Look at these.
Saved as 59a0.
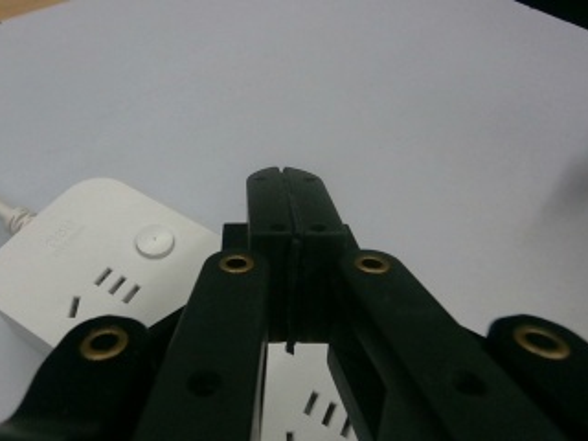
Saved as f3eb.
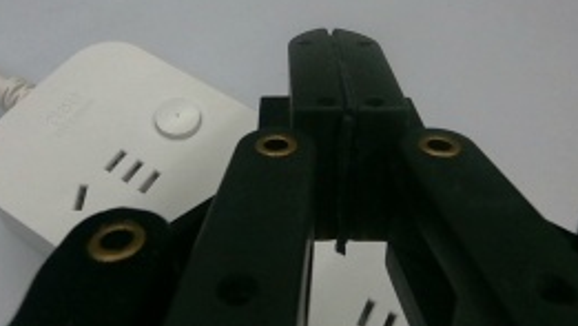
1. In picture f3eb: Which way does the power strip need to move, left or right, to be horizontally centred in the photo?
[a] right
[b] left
a
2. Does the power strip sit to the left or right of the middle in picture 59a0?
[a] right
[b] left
b
